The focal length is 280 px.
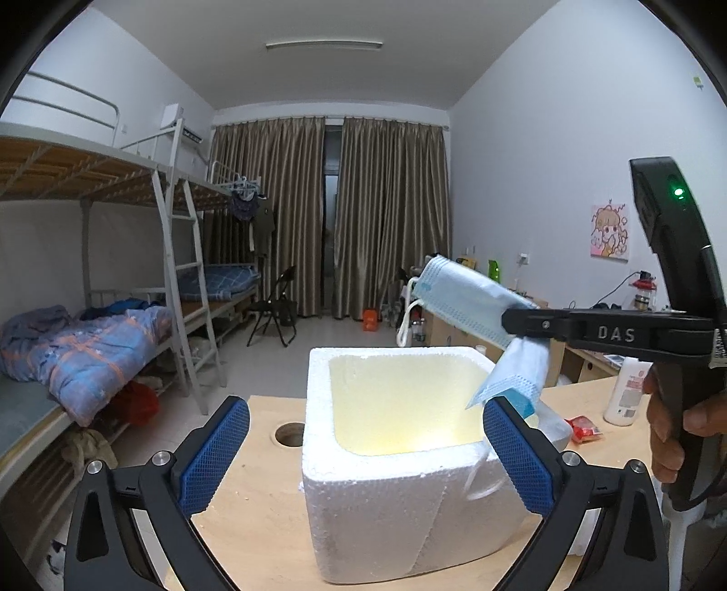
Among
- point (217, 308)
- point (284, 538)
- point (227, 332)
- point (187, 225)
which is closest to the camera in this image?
point (284, 538)

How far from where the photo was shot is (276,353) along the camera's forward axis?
247.1 cm

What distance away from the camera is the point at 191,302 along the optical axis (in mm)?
2348

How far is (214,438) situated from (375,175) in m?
3.647

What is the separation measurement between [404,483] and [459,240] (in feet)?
11.306

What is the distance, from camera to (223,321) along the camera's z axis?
8.950ft

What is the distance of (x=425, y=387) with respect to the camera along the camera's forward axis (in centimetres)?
28.3

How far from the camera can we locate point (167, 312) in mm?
1238

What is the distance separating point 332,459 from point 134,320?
4.488 ft

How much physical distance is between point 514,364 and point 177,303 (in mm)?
1577

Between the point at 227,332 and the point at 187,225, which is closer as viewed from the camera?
the point at 227,332

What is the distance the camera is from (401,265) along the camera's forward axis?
11.659ft

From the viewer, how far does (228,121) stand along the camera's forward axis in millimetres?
2888

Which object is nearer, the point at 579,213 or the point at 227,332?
the point at 579,213

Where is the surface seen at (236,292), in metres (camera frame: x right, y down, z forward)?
(-1.379, -0.254, 2.772)

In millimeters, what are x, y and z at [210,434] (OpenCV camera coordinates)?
(-52, 39, 77)

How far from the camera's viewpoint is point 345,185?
10.648 feet
